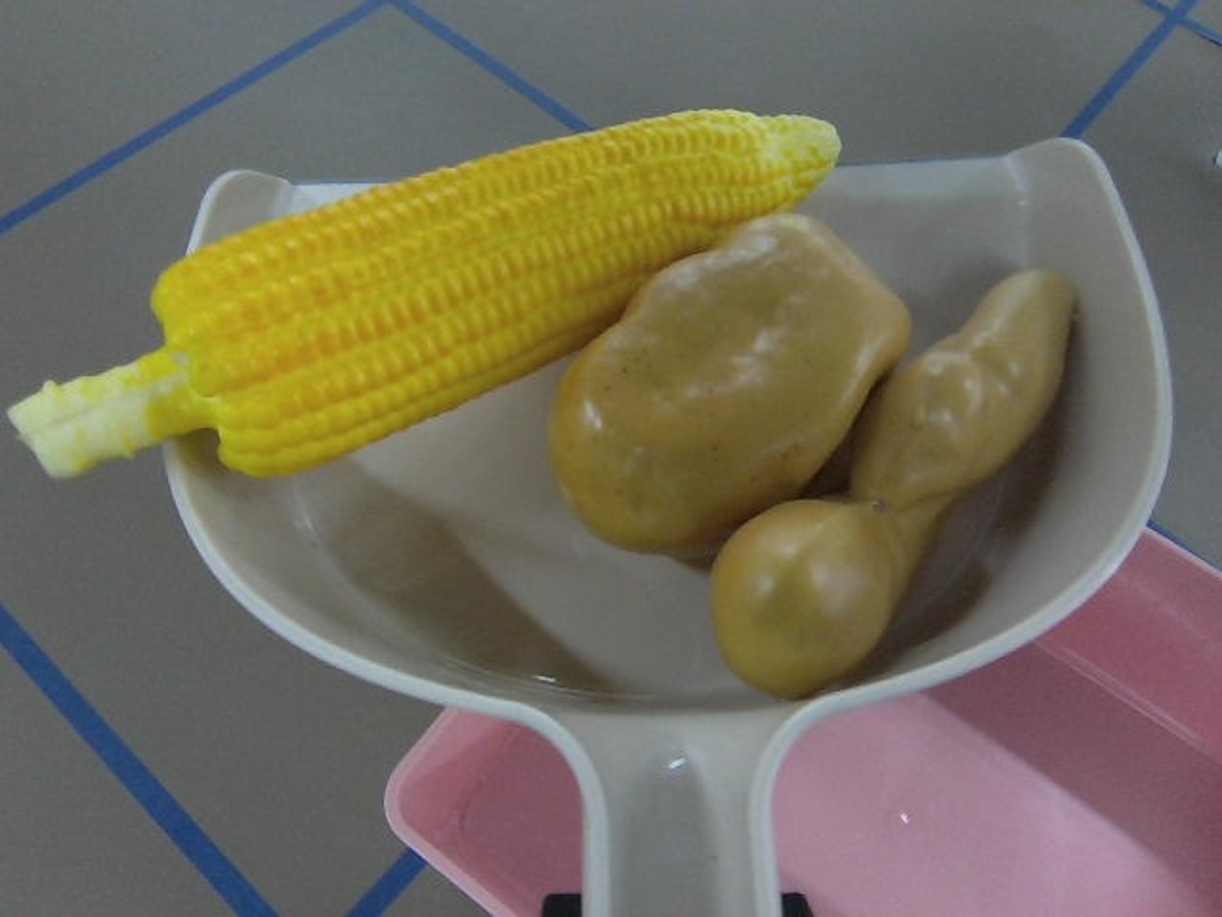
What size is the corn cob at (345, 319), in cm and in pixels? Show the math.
True size ~ 19.3 cm
Endpoints: (33, 449), (826, 122)
Size in the image = sqrt((826 - 33)**2 + (449 - 122)**2) = 858 px
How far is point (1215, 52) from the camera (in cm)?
62.1
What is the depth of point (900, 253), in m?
0.229
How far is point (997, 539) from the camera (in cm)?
20.1
